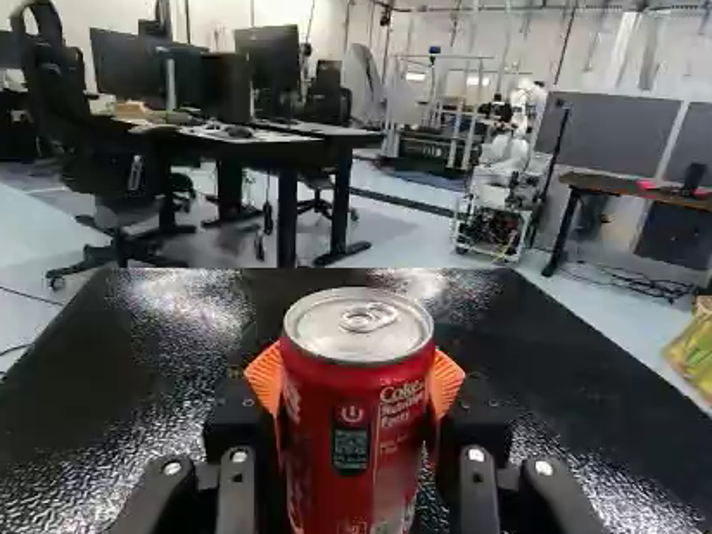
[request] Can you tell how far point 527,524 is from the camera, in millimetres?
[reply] about 113 millimetres
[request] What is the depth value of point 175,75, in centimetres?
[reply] about 244 centimetres
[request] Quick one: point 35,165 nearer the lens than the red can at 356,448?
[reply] no
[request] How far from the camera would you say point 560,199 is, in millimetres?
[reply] about 3170 millimetres
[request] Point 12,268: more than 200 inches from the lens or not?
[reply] no
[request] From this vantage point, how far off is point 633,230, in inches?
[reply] about 117 inches
